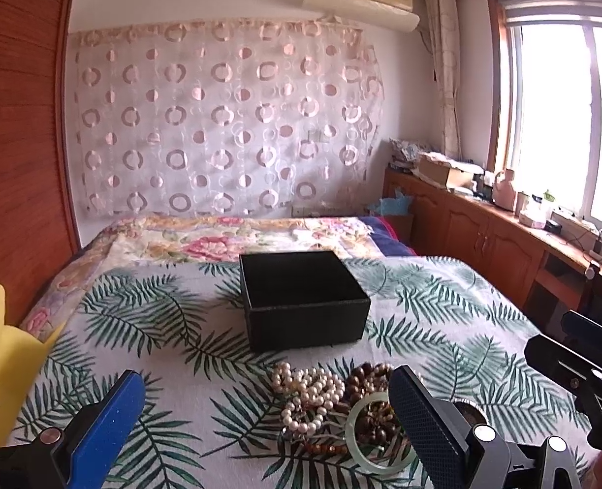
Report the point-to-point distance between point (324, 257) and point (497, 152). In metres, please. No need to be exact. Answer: Roughly 2.0 m
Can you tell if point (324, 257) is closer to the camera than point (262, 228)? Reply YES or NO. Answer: YES
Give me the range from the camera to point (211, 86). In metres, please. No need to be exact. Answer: Roughly 1.8 m
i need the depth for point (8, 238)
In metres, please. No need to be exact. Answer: Roughly 0.6 m
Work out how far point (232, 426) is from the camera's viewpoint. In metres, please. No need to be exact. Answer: Roughly 0.2 m
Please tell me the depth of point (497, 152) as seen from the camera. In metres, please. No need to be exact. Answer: Roughly 1.7 m
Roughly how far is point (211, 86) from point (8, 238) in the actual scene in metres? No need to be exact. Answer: Roughly 1.6 m
